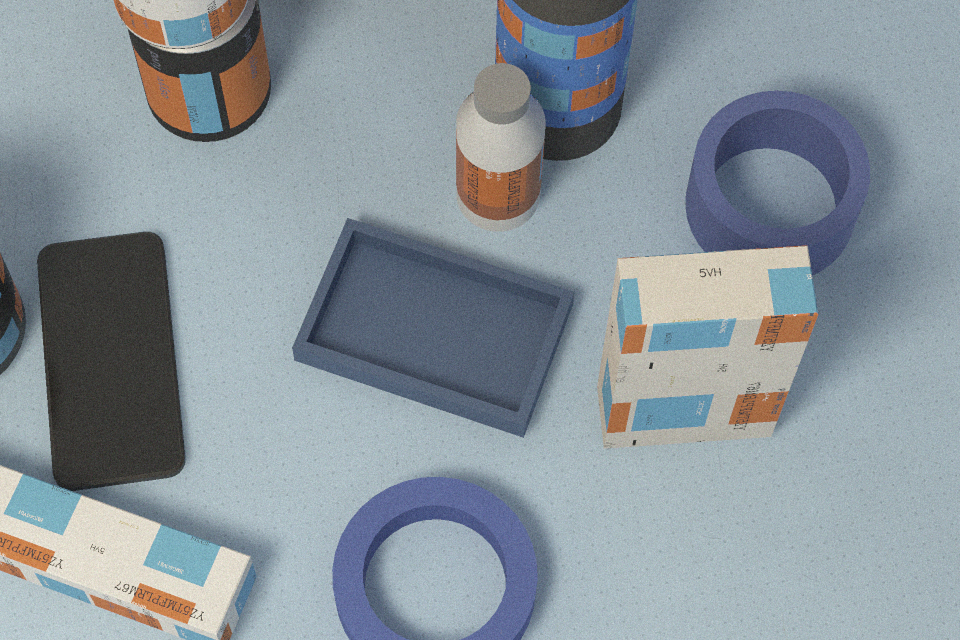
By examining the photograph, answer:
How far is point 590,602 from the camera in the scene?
1.14 metres

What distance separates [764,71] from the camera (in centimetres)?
127.0

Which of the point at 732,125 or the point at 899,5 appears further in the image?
the point at 899,5

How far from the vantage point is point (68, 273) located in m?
1.20

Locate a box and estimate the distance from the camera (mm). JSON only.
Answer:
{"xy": [703, 344], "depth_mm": 1044}

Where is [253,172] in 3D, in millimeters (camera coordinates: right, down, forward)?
(-132, -86, 1239)

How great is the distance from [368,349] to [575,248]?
13.4 cm

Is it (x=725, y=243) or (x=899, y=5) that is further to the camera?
(x=899, y=5)

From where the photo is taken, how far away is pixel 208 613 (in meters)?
1.09

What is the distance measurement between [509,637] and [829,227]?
28.9 centimetres

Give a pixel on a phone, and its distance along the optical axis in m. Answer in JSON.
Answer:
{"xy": [110, 361], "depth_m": 1.182}

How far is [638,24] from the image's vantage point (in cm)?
128.2

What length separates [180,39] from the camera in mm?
1131

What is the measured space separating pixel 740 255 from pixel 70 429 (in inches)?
15.24

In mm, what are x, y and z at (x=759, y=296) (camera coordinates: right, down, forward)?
(135, -11, 1024)

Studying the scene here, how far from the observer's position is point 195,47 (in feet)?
3.77

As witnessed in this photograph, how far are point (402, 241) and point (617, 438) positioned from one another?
0.549ft

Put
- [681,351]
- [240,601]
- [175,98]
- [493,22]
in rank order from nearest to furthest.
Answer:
1. [681,351]
2. [240,601]
3. [175,98]
4. [493,22]

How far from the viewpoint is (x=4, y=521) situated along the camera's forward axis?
43.78 inches
